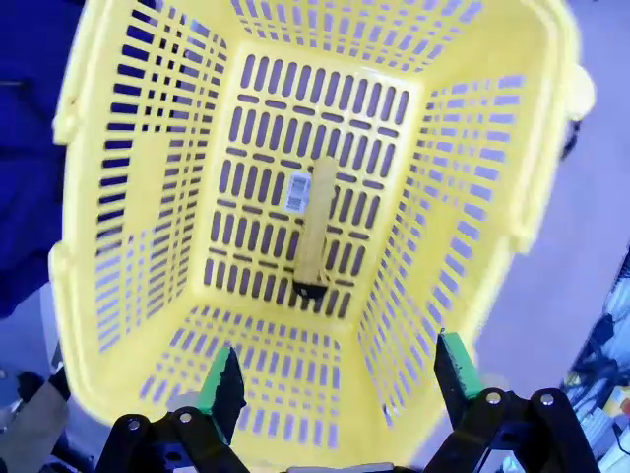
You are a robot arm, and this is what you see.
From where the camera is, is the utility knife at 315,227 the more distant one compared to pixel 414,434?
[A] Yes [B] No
A
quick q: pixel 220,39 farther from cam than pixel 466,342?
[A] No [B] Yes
B
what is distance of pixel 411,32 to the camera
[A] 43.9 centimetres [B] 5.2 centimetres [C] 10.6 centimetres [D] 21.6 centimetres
D
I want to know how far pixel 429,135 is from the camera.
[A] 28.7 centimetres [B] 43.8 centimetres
A
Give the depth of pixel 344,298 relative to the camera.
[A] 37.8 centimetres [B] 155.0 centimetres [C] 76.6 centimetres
A
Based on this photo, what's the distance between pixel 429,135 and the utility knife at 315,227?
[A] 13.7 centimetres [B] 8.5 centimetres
A
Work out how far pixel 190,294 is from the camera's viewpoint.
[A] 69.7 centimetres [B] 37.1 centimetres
B
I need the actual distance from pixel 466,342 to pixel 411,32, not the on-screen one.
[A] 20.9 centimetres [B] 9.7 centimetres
A
